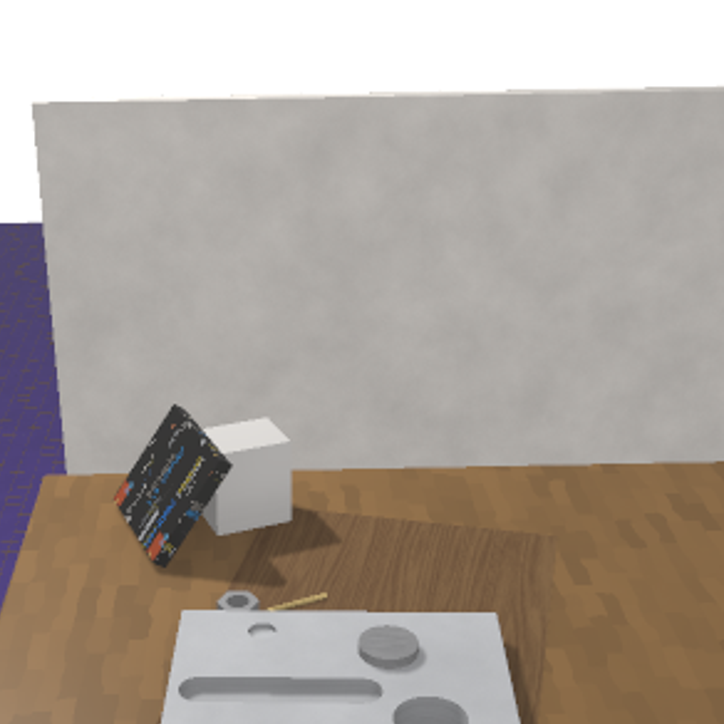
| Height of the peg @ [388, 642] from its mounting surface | 7 millimeters |
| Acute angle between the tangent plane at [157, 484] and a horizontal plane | 53 degrees |
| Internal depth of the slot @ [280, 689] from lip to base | 9 millimeters |
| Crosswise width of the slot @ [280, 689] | 26 millimeters |
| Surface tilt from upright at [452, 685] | 89 degrees |
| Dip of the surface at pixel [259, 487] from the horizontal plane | 90 degrees |
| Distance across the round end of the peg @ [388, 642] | 38 millimeters |
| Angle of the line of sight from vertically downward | 68 degrees |
